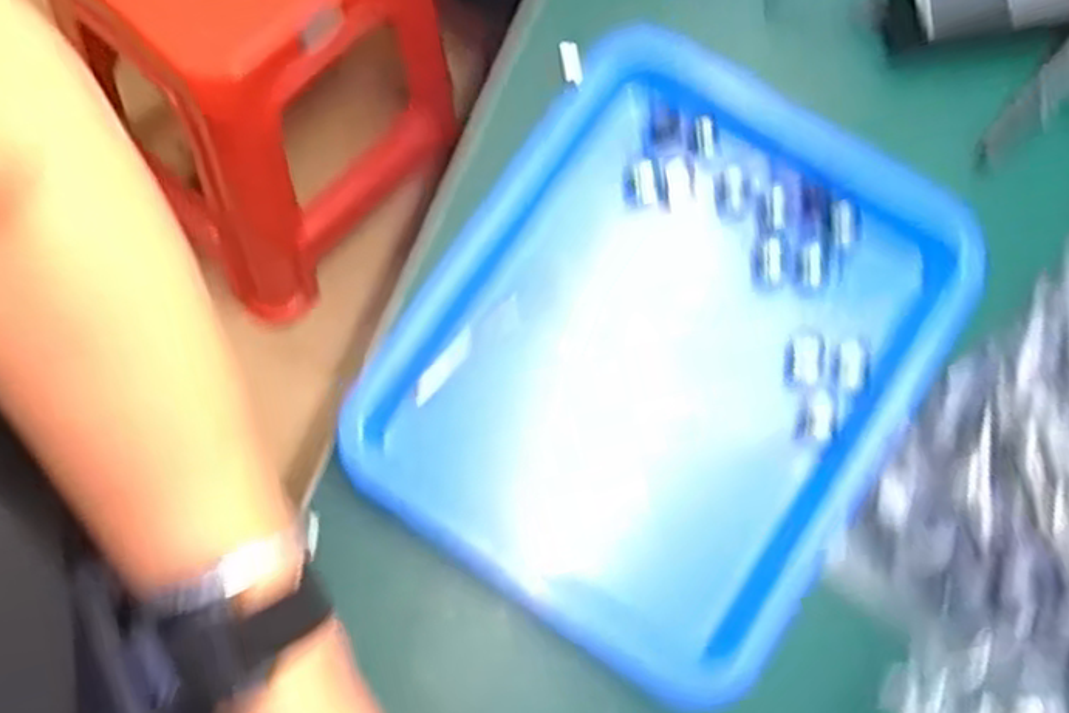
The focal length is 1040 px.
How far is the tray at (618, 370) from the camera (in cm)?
61.1
